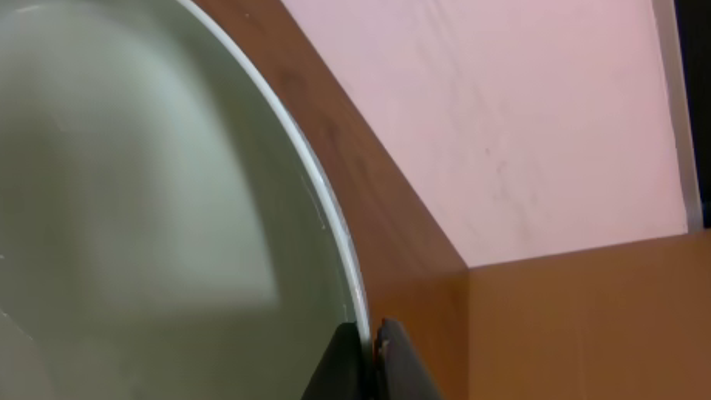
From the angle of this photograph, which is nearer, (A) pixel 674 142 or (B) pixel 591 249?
(A) pixel 674 142

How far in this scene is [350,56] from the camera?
0.600 metres

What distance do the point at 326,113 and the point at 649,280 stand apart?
1.851ft

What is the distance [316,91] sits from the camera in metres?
0.586

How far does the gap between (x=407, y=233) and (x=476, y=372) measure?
265mm

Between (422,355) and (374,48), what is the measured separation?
0.401 m

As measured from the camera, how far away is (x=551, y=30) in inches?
21.63

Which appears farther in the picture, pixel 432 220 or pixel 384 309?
pixel 432 220

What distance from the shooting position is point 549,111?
64.1cm

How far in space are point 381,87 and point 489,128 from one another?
0.161 metres

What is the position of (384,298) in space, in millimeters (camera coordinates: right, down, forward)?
(35, 120, 617)

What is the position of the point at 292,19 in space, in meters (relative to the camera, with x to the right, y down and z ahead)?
(-0.073, -0.210, 0.574)

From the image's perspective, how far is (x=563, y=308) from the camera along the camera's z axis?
805 millimetres

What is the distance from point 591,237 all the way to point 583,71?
0.346 m

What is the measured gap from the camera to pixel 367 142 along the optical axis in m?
0.676

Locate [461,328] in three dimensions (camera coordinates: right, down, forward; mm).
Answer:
(173, 209, 829)

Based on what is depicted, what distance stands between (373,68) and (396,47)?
43 millimetres

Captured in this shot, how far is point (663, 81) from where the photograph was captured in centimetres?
59.3

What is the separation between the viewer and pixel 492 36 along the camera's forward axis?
0.560 m

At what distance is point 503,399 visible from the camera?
75.9cm

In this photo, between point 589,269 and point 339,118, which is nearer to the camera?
point 339,118
